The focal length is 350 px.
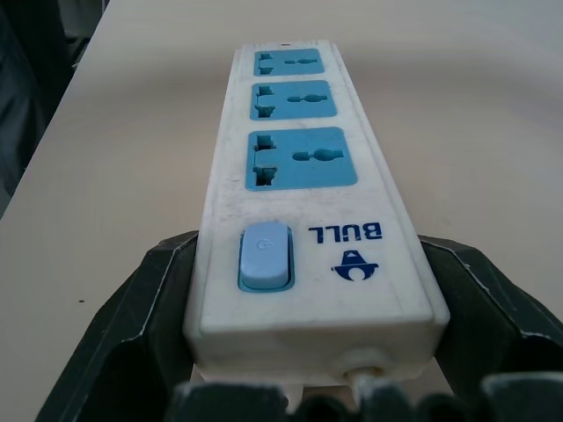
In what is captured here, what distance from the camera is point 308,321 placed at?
68 mm

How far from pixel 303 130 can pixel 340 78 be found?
0.151ft

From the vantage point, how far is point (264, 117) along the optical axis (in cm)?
13.7

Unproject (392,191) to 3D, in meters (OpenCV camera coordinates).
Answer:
(0.031, -0.005, 0.094)

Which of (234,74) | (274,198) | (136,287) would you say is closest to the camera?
(136,287)

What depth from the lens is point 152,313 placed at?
0.061 meters

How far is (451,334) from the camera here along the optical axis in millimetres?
71

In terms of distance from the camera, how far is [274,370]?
75 mm

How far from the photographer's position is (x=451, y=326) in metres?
0.071

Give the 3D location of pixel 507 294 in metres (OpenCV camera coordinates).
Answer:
(0.042, 0.015, 0.063)

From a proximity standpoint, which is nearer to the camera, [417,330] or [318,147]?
[417,330]

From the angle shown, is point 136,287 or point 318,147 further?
point 318,147

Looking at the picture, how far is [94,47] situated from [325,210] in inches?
10.78

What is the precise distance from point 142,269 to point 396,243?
0.184 feet

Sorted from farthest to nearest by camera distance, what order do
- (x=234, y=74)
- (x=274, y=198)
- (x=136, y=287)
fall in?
(x=234, y=74), (x=274, y=198), (x=136, y=287)

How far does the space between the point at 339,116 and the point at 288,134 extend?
0.073 ft

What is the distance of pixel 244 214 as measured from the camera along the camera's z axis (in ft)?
0.293

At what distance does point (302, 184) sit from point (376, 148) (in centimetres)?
3.0

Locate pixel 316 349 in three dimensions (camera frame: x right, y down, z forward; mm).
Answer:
(8, 28, 71)

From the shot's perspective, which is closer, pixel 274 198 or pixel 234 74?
pixel 274 198

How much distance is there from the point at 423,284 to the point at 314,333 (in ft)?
0.082

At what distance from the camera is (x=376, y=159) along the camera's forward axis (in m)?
0.106

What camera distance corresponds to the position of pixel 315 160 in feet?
0.352
